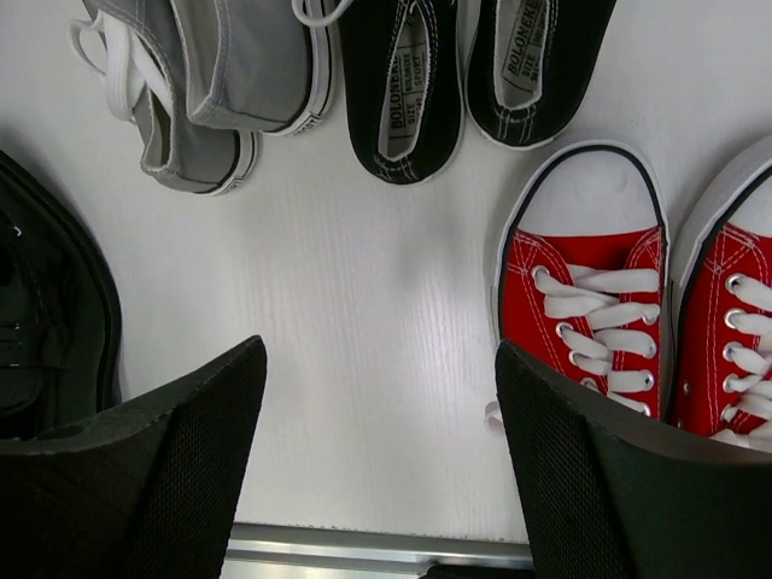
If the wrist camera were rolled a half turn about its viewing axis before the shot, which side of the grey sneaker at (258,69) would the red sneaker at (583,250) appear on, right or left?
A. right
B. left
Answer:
B
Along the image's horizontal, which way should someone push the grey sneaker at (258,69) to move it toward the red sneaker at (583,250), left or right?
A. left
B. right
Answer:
B
